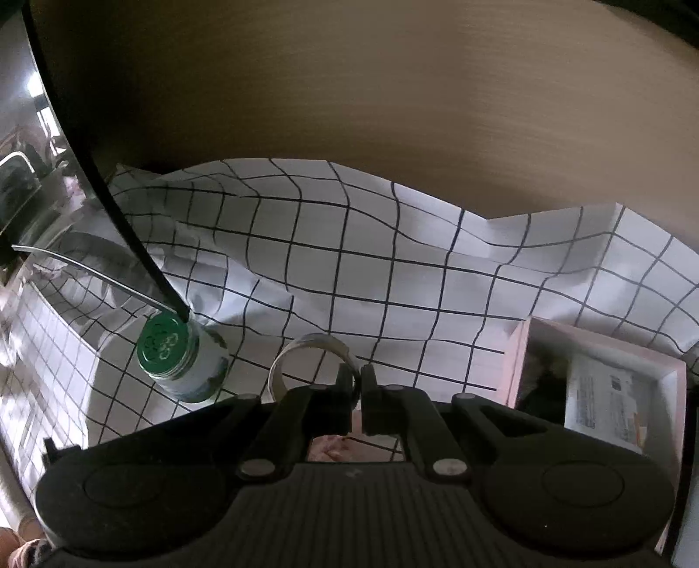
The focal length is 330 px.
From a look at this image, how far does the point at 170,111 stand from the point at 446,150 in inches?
10.24

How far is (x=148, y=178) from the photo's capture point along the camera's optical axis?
303 mm

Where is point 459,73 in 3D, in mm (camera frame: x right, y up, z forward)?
(63, 139, 158)

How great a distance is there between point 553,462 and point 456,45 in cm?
20.7

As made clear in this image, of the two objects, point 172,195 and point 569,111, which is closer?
point 569,111

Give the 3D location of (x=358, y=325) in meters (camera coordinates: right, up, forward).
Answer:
(0.001, -0.022, 0.289)

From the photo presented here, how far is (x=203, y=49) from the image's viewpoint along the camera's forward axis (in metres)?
0.184

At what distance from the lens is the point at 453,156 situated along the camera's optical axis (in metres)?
0.207

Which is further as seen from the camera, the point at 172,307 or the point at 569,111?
the point at 172,307

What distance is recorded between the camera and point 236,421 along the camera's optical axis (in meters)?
0.074

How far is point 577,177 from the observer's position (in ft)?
0.577

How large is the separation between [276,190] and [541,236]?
21.7 centimetres

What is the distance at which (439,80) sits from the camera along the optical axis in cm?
16.7

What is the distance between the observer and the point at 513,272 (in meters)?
0.253

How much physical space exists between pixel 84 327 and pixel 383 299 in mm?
355

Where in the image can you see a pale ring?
[315, 340]

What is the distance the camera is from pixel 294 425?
7.4cm

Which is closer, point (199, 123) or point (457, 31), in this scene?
point (457, 31)
